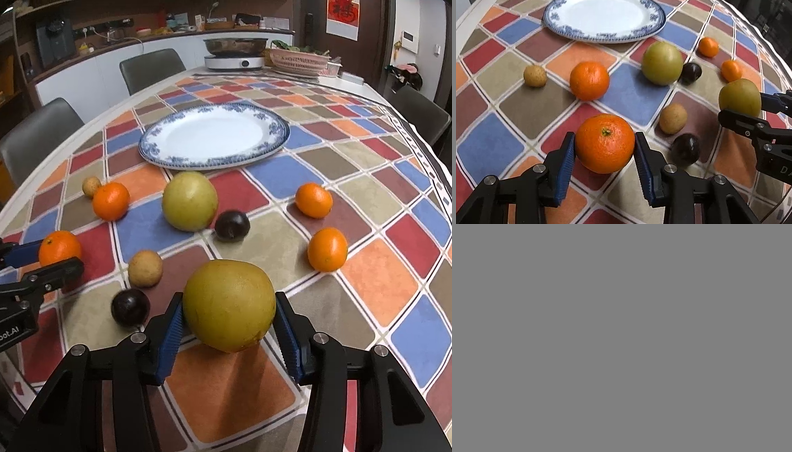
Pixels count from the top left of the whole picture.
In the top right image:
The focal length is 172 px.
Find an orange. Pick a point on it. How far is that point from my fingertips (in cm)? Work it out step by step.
Where the fingertips would meet: pixel (604, 137), depth: about 13.1 cm
Orange: pixel (605, 143), depth: about 9.4 cm
Forward = object depth - fingertip depth = 9.4 - 13.1 = -3.7 cm
Right of the fingertips: about 0.1 cm
Down from the fingertips: about -0.6 cm
Total distance = sqrt(forward^2 + right^2 + down^2) = sqrt((-3.7)^2 + 0.1^2 + (-0.6)^2) = 3.7 cm
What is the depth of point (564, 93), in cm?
18.2
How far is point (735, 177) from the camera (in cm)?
12.5
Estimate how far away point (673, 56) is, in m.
0.17
